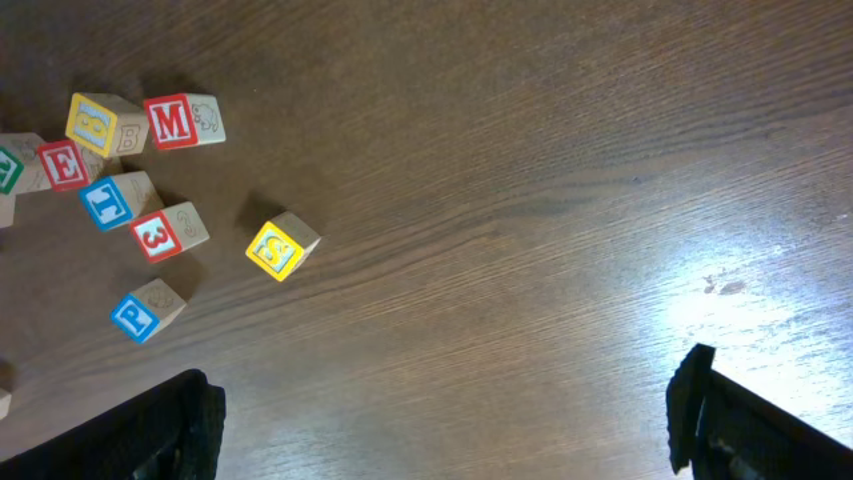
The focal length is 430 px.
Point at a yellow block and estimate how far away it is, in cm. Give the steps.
Location: (273, 251)
Opposite edges: (256, 236), (294, 267)
Size in pixels = sqrt((294 - 256)^2 + (267 - 236)^2) = 49 px
Real size ≈ 3.1 cm
Distance = focal length * real size / size in pixels = 430 * 3.1 / 49 = 27.2 cm
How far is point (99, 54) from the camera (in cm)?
29.0
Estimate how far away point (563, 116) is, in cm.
26.2
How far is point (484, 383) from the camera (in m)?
0.322
